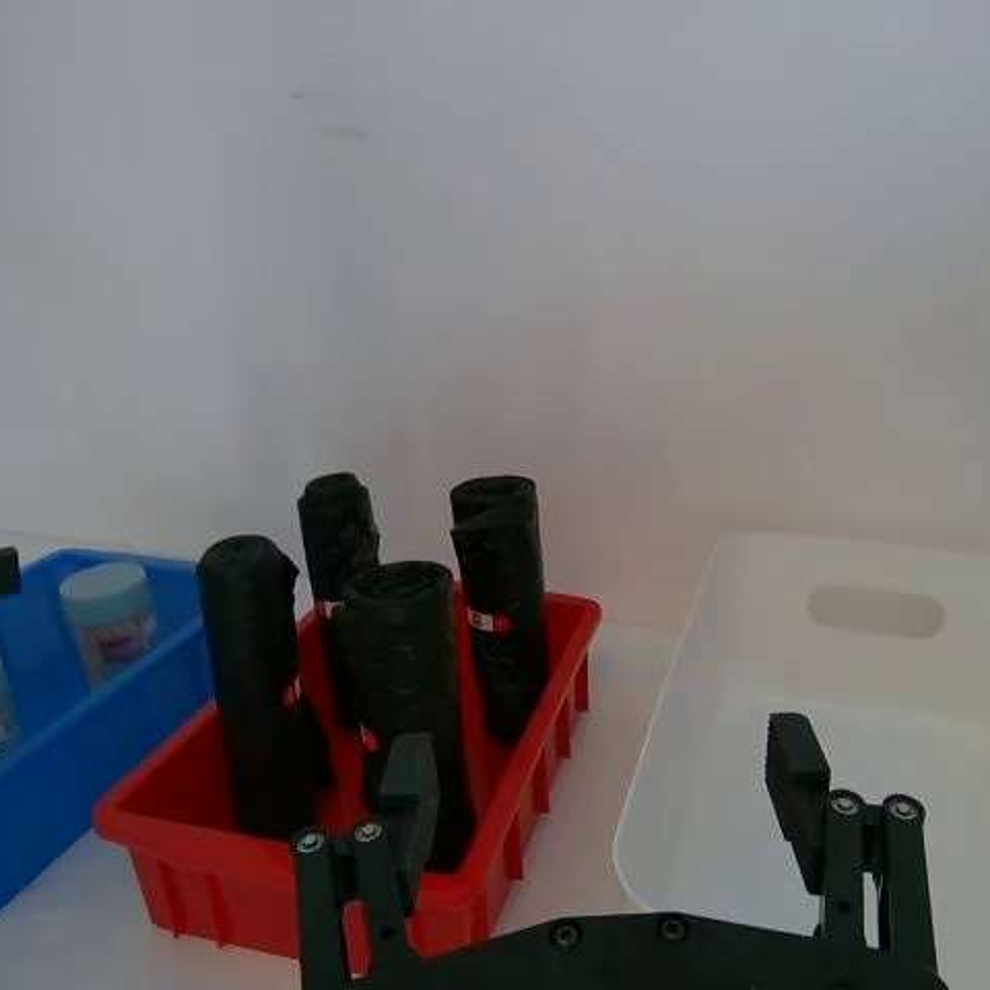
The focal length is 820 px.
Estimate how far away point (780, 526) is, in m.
0.564
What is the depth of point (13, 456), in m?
0.740
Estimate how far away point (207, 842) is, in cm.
33.1
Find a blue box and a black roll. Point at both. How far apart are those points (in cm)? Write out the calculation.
Blue box: at (5, 826), depth ≈ 37.9 cm
Black roll: at (496, 510), depth ≈ 42.7 cm
Gap across the image ≈ 27.1 cm
Depth gap = 42.7 - 37.9 = 4.8 cm
Distance = √(gap across the image² + depth gap²) = √(27.1² + 4.8²) = 27.5 cm
